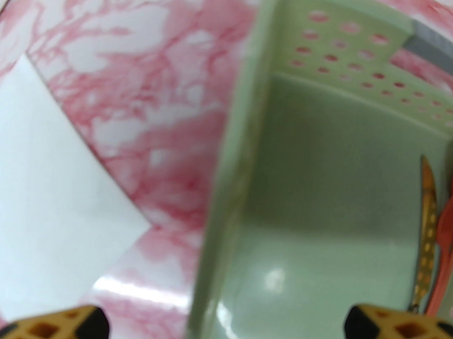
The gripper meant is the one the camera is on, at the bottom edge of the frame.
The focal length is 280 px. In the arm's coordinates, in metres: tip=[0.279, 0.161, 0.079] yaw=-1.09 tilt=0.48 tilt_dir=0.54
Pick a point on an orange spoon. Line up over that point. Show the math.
Orange spoon: at (451, 232)
Spot straight below the gripper: (235, 271)
Error right in the image: about 0.168 m
Error up in the image: about 0.017 m
Image right, in the arm's axes = (cos(yaw), sin(yaw)) = (cos(-1.09), sin(-1.09)) = (0.462, -0.887)
Image up, in the arm's axes = (-sin(yaw), cos(yaw)) = (0.887, 0.462)
Move = error right * image right + error up * image up = 0.168 * (0.462, -0.887) + 0.017 * (0.887, 0.462) = (0.093, -0.141) m
New position = tip + move = (0.279, 0.161) + (0.093, -0.141) = (0.372, 0.020) m
Length of the move = sqrt(0.093^2 + (-0.141)^2) = 0.169 m
Lined up before the move (within 0.02 m)? 0.169 >= 0.02, so no
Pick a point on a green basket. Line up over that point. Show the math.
Green basket: at (312, 232)
Spot straight below the gripper: (235, 271)
Error right in the image: about 0.048 m
Error up in the image: about 0.025 m
Image right, in the arm's axes = (cos(yaw), sin(yaw)) = (cos(-1.09), sin(-1.09)) = (0.462, -0.887)
Image up, in the arm's axes = (-sin(yaw), cos(yaw)) = (0.887, 0.462)
Move = error right * image right + error up * image up = 0.048 * (0.462, -0.887) + 0.025 * (0.887, 0.462) = (0.044, -0.031) m
New position = tip + move = (0.279, 0.161) + (0.044, -0.031) = (0.323, 0.130) m
Length of the move = sqrt(0.044^2 + (-0.031)^2) = 0.054 m
Lined up before the move (within 0.02 m)? 0.054 >= 0.02, so no
